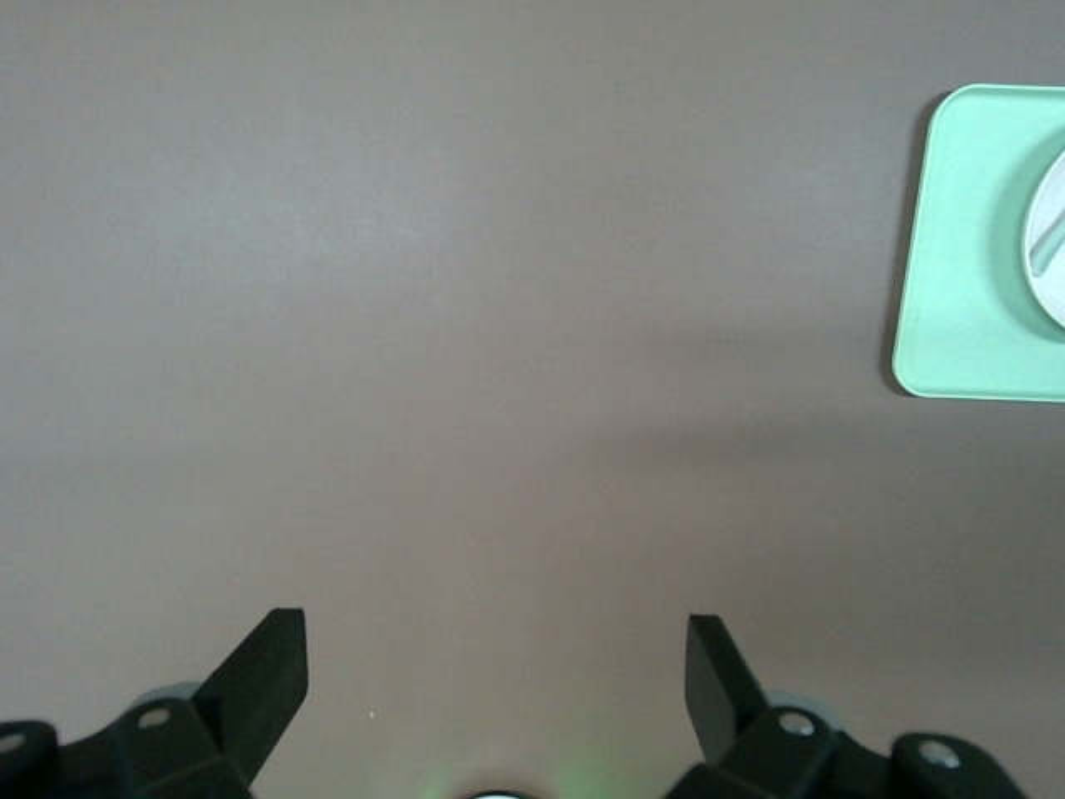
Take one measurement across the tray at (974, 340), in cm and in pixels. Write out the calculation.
Real size ≈ 27.1 cm
Edges: (979, 85), (979, 398)
Apparent size = 398 − 85 = 313 px
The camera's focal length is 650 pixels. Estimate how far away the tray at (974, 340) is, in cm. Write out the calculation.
Depth = focal length × real size ÷ apparent size = 650 × 27.1 ÷ 313 = 56.3 cm
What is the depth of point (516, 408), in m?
0.597
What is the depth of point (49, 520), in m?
0.619
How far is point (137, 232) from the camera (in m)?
0.564
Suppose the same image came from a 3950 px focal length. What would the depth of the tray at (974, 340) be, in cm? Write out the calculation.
Depth = focal length × real size ÷ apparent size = 3950 × 27.1 ÷ 313 = 342.0 cm
